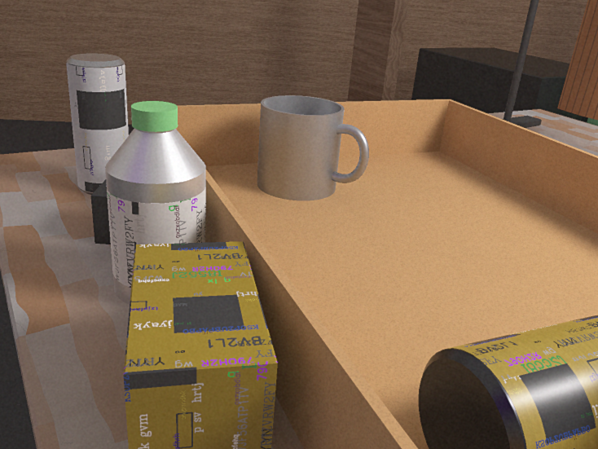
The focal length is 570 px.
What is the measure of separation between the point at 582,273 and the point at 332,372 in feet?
1.105

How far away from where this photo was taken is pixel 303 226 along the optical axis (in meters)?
0.544

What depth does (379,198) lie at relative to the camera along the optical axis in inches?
24.54

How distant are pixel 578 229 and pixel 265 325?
0.436 metres

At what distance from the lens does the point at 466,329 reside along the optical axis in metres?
0.406

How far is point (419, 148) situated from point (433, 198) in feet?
0.560

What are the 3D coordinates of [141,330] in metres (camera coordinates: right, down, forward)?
(-0.074, 0.050, 0.266)

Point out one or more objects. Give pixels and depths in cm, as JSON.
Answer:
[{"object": "box", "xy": [197, 361], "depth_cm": 24.9}, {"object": "can", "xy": [96, 113], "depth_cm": 54.0}, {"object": "bottle", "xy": [152, 190], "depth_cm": 36.7}, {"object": "mug", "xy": [304, 147], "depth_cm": 57.6}]

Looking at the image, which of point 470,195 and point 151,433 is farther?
point 470,195

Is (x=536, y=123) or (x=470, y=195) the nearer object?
(x=470, y=195)

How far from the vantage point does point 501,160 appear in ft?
2.276

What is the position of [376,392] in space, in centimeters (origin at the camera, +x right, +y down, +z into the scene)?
(4.6, 10.0, 33.9)

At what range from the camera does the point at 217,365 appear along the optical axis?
0.247 meters

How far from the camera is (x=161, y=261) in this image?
32.6 centimetres

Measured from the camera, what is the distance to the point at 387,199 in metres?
0.623

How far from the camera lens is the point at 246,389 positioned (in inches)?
10.07

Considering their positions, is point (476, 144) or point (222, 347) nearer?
point (222, 347)

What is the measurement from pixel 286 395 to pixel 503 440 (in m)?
0.121
